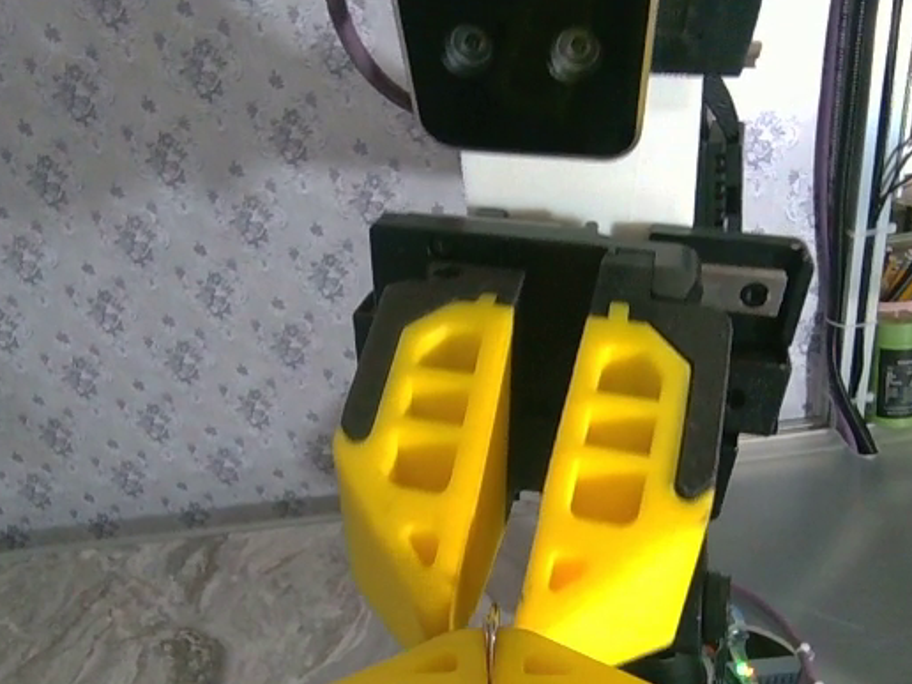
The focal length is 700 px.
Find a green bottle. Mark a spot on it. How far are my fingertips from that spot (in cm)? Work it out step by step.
Where the fingertips would meet: pixel (486, 673), depth ≈ 9.3 cm
Green bottle: pixel (905, 363), depth ≈ 65.8 cm
Ahead = object depth - fingertip depth = 65.8 - 9.3 = 56.5 cm
Right of the fingertips ≈ 40.9 cm
Down from the fingertips ≈ -8.3 cm
Distance = √(ahead² + right² + down²) = √(56.5² + 40.9² + (-8.3)²) = 70.2 cm
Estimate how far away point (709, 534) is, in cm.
60.4
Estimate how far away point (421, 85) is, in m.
0.125
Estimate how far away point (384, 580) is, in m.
0.109
